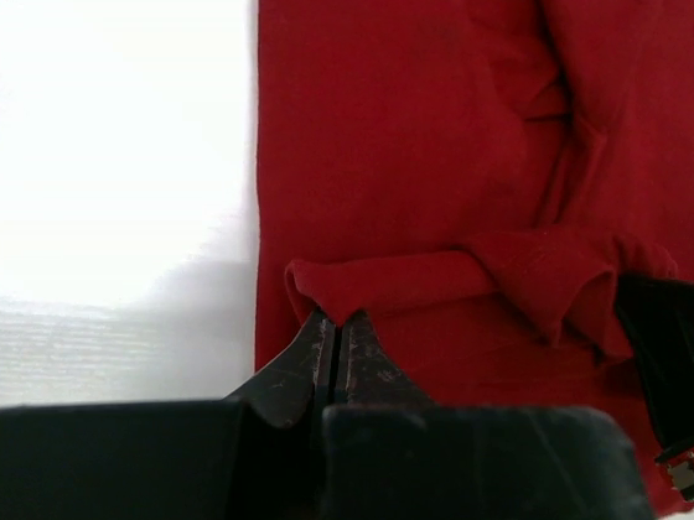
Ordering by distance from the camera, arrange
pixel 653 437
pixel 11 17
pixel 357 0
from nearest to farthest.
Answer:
1. pixel 11 17
2. pixel 357 0
3. pixel 653 437

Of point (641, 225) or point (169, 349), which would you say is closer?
point (169, 349)

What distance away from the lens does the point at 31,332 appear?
6.52 inches

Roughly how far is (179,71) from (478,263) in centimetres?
13.3

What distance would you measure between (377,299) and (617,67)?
156mm

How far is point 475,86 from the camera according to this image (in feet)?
0.663

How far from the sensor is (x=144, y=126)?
6.94 inches

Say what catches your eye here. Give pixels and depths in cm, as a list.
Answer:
- maroon t-shirt [398, 150]: 19.4 cm

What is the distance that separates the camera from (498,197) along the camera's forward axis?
20.6 cm

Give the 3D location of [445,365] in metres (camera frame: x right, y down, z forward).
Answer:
(0.039, 0.042, 0.190)

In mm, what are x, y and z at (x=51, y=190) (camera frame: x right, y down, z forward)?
(-101, -24, 168)

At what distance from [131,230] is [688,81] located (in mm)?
271

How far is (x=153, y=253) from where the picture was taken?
0.579ft

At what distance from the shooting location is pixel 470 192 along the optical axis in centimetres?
20.0

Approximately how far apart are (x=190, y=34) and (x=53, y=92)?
0.051 meters

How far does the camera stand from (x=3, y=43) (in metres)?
0.165

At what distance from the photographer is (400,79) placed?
0.643ft

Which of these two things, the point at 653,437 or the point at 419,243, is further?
the point at 653,437
